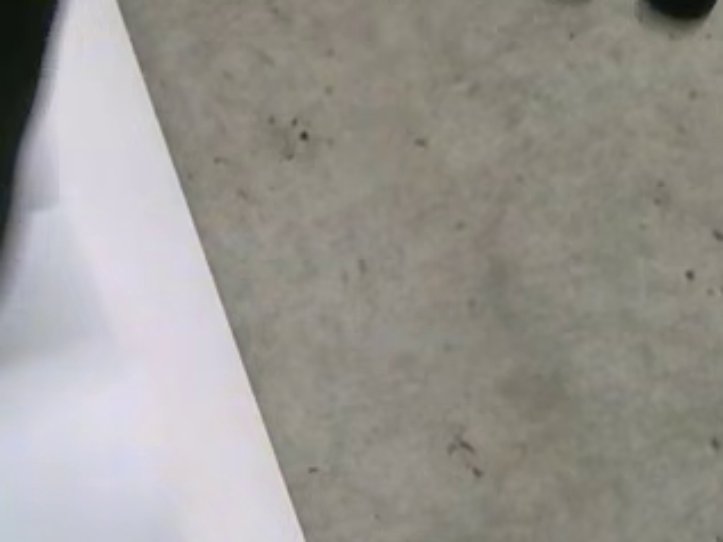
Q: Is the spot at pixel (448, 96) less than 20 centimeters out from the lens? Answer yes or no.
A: no
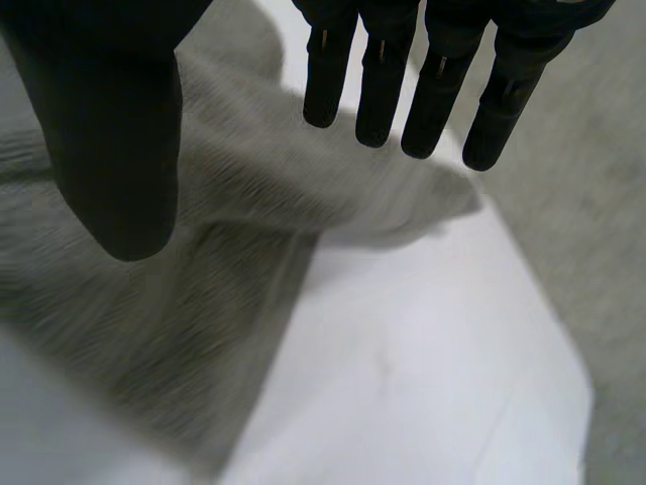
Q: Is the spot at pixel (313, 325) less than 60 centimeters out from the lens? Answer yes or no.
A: yes
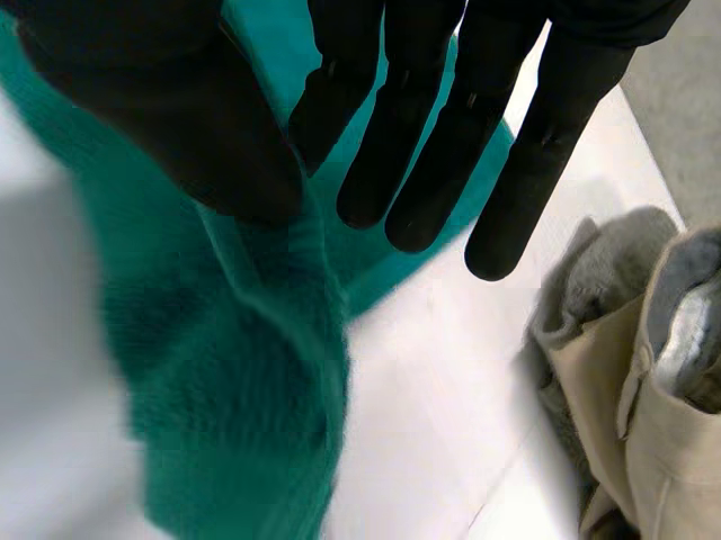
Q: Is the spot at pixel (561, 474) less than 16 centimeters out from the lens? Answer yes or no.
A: no
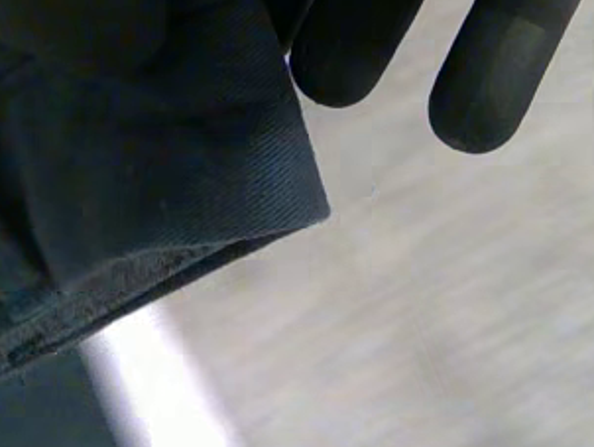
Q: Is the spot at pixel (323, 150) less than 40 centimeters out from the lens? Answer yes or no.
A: no
